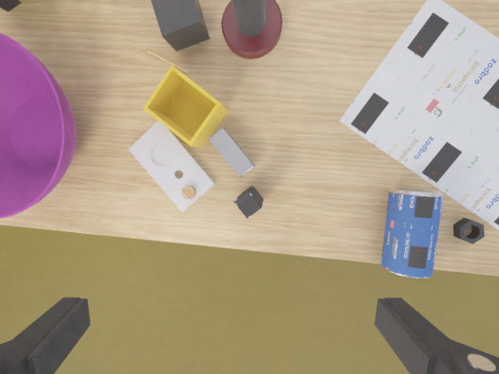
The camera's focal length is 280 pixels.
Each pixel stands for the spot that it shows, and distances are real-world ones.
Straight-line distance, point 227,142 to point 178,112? Approx. 10.3 centimetres.
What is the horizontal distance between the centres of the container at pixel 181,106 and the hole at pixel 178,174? Approx. 10.2 centimetres.
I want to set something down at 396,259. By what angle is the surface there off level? Approx. 49°.
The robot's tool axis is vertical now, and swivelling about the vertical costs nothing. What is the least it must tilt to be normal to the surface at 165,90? Approx. 90°.
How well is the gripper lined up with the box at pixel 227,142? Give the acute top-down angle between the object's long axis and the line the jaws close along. Approx. 50°.
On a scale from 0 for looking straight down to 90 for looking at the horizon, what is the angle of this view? Approx. 8°.
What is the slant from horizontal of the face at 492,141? Approx. 0°.
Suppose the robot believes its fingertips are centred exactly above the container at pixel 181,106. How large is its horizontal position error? Approx. 16.9 centimetres.
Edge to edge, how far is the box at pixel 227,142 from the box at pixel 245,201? Approx. 2.1 centimetres.
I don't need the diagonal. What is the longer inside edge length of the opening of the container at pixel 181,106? Approx. 7.8 centimetres.
